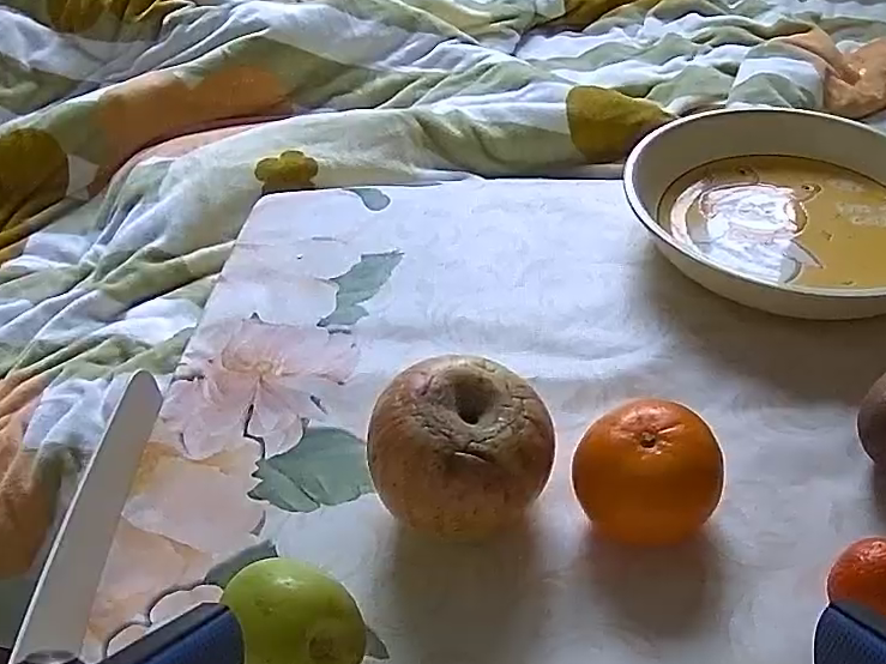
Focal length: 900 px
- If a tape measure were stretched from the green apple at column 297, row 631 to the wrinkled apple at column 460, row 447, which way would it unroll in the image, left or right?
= right
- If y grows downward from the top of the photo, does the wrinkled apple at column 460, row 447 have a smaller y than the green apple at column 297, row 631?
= yes
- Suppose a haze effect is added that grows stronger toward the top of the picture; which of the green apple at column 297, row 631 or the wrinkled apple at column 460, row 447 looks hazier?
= the wrinkled apple
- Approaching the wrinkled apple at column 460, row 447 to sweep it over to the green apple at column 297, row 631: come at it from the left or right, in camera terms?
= right
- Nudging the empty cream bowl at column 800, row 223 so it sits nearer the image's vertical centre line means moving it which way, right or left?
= left
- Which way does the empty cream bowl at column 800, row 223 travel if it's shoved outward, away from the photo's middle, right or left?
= right
